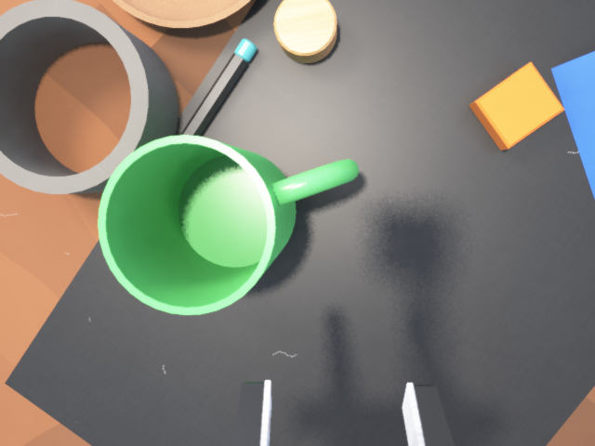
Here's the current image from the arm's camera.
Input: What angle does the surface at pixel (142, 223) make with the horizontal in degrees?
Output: about 90°
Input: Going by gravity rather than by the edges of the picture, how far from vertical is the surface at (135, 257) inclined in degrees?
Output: about 0°
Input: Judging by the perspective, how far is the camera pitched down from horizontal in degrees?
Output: about 84°
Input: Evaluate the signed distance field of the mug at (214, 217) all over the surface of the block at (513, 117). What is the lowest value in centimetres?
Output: about 7.6 cm
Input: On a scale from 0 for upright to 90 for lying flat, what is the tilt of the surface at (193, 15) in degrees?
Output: about 42°
